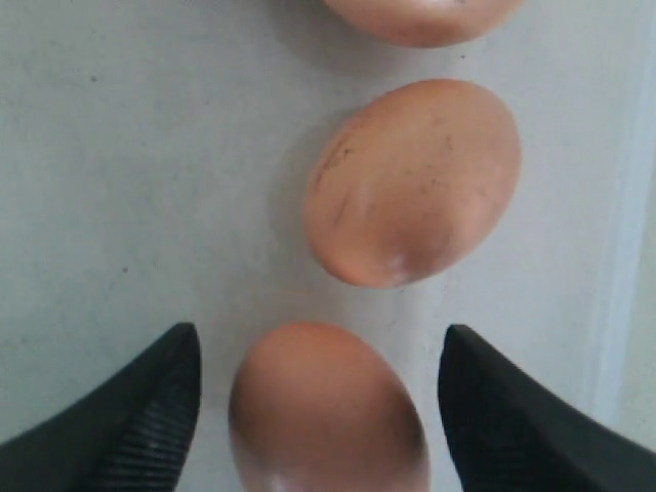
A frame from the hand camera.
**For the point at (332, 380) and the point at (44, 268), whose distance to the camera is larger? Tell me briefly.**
The point at (44, 268) is further.

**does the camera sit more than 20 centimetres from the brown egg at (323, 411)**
no

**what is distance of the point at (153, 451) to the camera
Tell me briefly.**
Roughly 8.9 centimetres from the viewpoint.

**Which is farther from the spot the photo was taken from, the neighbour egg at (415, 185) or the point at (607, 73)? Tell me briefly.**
The point at (607, 73) is more distant.

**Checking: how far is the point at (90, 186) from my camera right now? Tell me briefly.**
About 12.7 centimetres.

